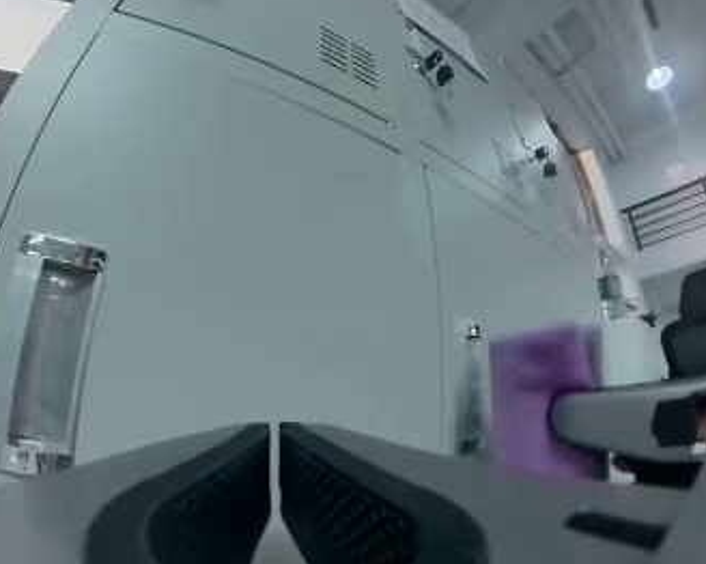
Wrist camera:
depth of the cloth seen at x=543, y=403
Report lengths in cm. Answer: Approx. 16.8 centimeters
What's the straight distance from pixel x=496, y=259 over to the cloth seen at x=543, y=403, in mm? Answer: Approx. 207 millimeters
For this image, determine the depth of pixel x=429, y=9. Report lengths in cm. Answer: Approx. 49.8 centimeters
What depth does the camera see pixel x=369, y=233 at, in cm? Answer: Approx. 23.4 centimeters
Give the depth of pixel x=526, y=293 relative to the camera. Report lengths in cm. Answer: Approx. 38.0 centimeters
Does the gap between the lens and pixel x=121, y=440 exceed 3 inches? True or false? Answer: True
